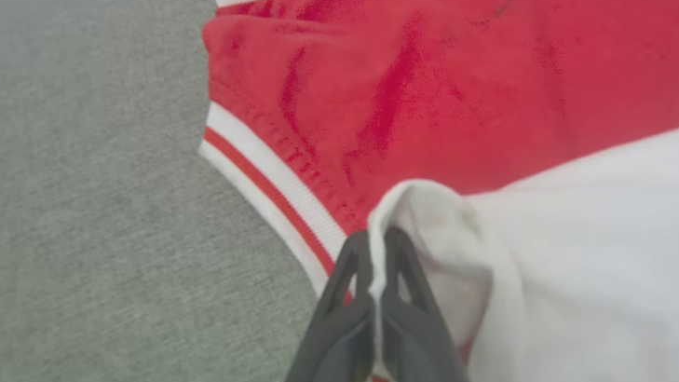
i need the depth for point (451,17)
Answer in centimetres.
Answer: 16 centimetres
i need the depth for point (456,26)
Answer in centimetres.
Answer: 15 centimetres
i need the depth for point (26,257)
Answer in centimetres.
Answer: 15 centimetres
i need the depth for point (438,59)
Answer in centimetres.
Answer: 15 centimetres
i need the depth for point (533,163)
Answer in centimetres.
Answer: 13 centimetres
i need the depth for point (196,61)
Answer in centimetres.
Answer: 19 centimetres
